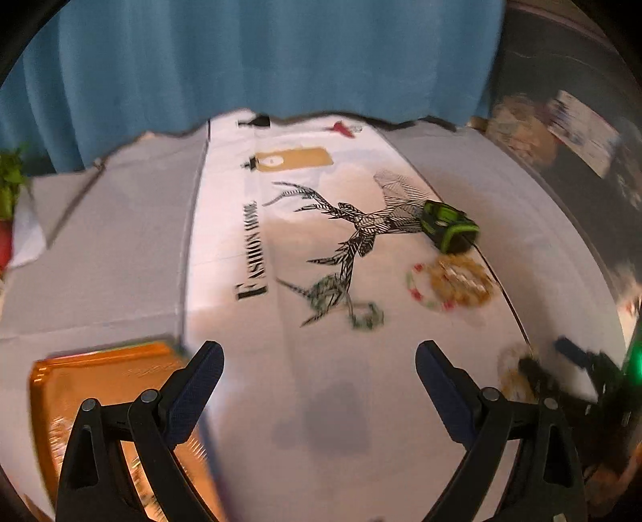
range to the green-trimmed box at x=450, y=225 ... 22.0 cm
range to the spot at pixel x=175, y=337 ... 18.0 cm
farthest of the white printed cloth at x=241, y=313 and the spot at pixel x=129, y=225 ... the spot at pixel x=129, y=225
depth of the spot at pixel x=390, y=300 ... 21.0 cm
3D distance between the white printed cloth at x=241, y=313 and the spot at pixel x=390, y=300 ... 12.8 cm
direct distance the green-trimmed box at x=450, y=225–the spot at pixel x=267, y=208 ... 19.8 cm
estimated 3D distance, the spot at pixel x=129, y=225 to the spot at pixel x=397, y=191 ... 36.1 cm
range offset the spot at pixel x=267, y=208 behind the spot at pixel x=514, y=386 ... 11.1 cm
